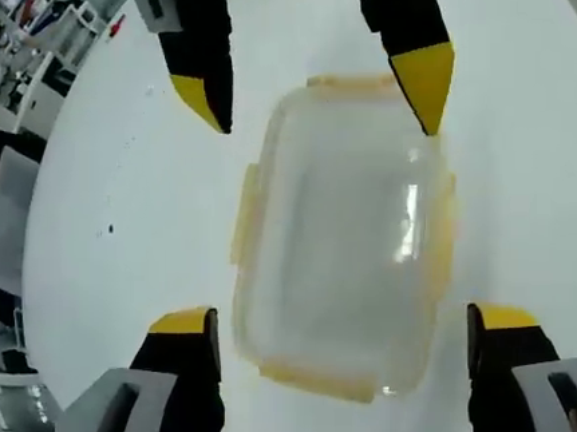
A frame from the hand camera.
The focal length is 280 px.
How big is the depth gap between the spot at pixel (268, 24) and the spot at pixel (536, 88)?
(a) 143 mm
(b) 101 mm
(a) 143 mm
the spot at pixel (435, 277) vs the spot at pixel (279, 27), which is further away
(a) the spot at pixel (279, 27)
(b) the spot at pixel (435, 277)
(a) the spot at pixel (279, 27)
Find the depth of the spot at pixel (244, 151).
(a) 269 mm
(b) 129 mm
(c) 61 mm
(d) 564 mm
(a) 269 mm
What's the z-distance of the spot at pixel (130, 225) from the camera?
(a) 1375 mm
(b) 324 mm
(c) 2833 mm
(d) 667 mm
(b) 324 mm
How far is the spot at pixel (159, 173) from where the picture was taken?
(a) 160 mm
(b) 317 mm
(b) 317 mm
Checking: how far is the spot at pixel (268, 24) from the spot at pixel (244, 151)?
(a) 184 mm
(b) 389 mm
(a) 184 mm
